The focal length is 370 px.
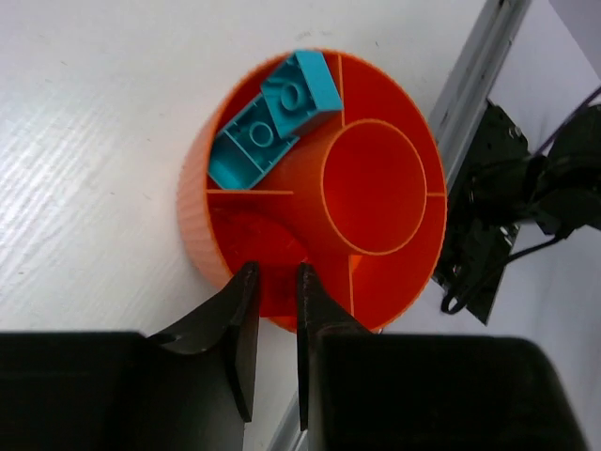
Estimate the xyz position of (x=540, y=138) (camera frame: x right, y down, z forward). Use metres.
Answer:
(0.297, -0.109, 0.438)

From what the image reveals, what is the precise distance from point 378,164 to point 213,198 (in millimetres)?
88

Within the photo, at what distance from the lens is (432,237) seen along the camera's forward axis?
0.225 metres

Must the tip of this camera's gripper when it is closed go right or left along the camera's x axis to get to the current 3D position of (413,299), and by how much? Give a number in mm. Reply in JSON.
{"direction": "right", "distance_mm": 74}

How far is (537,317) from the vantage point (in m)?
0.428

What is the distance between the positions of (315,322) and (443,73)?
365mm

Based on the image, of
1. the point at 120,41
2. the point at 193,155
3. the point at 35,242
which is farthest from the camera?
the point at 120,41

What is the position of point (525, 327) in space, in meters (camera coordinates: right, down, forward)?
(0.265, 0.112, 0.416)

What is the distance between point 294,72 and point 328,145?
0.159ft

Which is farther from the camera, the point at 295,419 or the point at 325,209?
the point at 295,419

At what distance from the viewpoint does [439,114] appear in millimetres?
370

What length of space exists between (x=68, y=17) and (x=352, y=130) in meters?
0.185

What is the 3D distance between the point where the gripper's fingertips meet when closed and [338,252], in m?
0.037

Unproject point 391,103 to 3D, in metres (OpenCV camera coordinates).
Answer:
(0.058, -0.074, 0.218)

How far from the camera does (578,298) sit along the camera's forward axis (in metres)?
0.473

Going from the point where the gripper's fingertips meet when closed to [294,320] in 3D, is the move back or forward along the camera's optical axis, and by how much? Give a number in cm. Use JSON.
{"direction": "forward", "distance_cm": 2.5}

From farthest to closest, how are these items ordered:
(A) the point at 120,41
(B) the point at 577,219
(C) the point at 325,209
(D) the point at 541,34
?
(D) the point at 541,34
(B) the point at 577,219
(A) the point at 120,41
(C) the point at 325,209

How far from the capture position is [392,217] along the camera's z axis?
0.631 feet

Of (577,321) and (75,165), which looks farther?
(577,321)

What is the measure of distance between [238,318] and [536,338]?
46.2 cm

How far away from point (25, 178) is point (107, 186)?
0.041 metres

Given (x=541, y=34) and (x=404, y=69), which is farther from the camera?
(x=541, y=34)

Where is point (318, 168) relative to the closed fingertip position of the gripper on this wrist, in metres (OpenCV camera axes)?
(0.016, -0.043, 0.008)

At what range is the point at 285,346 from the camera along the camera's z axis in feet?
0.904

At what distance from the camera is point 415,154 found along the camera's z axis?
0.180 metres

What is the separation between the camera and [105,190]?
0.729 feet

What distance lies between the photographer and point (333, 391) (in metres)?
0.035
